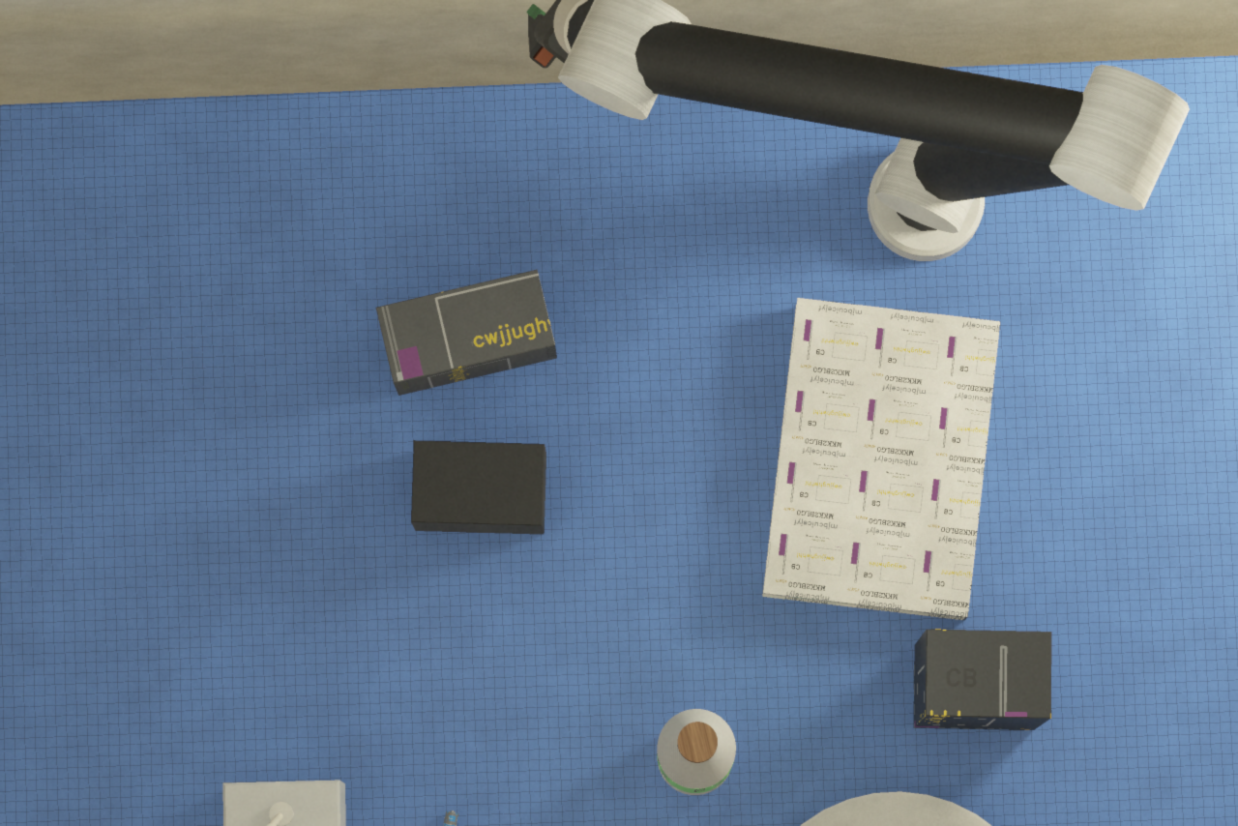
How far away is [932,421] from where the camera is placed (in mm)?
3685

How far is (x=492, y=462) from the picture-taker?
3.647 m

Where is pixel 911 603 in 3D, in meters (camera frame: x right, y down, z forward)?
(0.230, 0.149, 3.667)

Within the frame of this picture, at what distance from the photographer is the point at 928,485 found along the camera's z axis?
3679mm

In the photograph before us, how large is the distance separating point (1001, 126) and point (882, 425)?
1.746 ft

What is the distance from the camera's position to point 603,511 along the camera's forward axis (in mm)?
3713

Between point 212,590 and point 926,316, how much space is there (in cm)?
60.7

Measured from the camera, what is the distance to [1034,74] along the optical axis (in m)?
3.754

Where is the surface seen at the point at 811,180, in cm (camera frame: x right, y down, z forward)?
(15.5, -18.7, 374.4)

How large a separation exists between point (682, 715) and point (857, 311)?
372 millimetres

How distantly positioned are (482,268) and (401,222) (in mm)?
74

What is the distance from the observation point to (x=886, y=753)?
3.687 meters

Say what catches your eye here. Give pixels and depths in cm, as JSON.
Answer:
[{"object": "bottle", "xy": [695, 752], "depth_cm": 345.8}, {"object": "book", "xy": [881, 458], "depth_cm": 368.2}]

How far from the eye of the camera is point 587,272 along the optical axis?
3737 mm

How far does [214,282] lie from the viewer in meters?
3.738
